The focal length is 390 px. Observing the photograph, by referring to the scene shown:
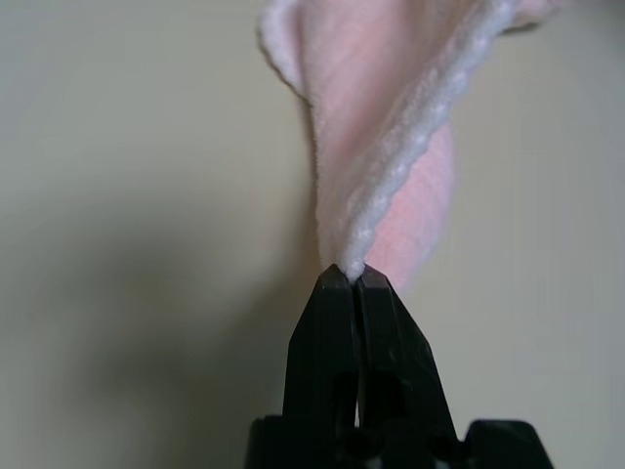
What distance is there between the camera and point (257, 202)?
0.157 m

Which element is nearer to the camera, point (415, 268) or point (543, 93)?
point (415, 268)

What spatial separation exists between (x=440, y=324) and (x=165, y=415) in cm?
10.9

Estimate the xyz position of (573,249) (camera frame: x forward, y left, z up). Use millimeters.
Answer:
(193, -132, -6)

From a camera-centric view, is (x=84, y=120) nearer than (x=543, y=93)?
Yes

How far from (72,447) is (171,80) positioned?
14.5 centimetres

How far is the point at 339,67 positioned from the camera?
15.3 centimetres

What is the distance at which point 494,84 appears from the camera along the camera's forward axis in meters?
0.214

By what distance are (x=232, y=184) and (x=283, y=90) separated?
0.189 feet

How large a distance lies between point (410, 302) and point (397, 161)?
0.068 m

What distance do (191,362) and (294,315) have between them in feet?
0.132

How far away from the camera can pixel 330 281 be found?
0.098 m

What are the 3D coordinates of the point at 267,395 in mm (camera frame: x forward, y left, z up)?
(136, 16, -56)

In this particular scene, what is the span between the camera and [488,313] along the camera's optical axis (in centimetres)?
16.8

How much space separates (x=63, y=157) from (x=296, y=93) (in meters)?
0.103

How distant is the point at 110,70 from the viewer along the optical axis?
165 mm

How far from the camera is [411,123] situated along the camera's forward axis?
4.47 inches

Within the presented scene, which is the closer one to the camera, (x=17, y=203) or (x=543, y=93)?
(x=17, y=203)

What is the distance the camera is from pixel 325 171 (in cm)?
14.1

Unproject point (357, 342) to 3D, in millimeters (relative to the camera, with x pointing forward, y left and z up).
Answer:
(82, -9, -22)

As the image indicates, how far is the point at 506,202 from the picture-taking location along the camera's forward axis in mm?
184
